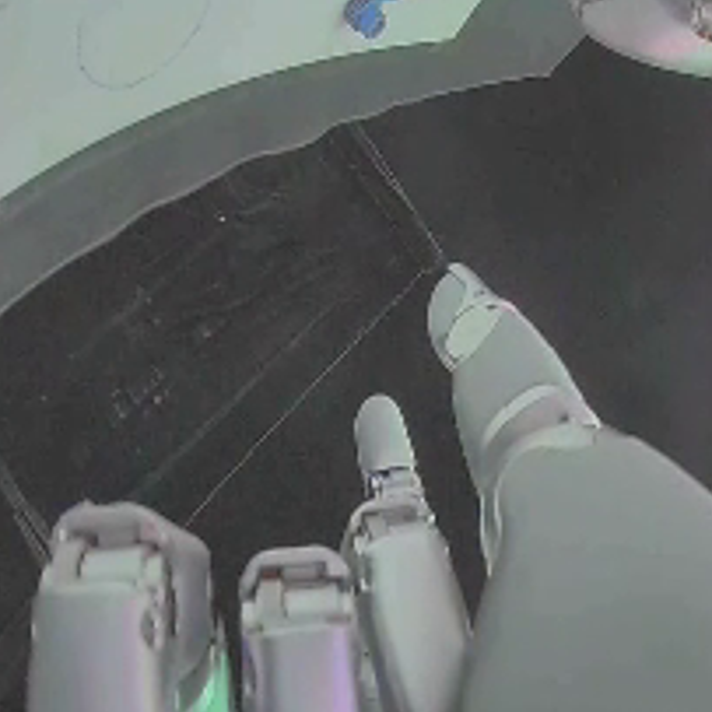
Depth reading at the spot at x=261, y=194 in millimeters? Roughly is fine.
886 mm
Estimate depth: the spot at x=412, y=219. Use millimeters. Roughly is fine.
1037 mm
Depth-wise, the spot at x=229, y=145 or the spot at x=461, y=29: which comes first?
the spot at x=229, y=145
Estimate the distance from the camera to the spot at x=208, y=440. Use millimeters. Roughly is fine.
796 mm
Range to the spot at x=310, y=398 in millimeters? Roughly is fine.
871 mm
